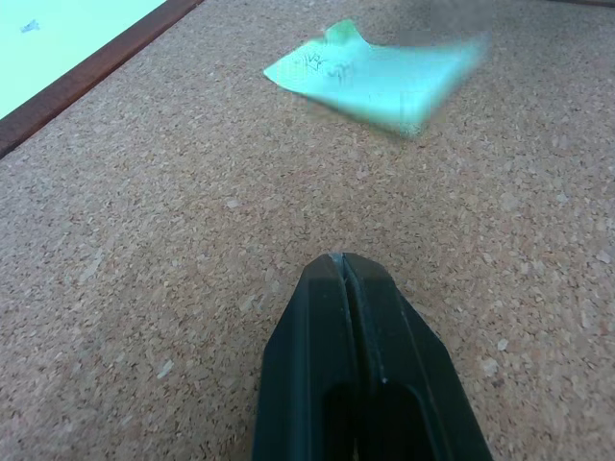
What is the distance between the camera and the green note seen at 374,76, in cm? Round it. 16cm
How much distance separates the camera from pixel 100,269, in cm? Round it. 11cm
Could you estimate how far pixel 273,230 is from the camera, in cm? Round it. 11cm
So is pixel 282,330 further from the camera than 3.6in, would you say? no
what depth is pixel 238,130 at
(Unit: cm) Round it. 14cm
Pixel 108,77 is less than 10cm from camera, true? no
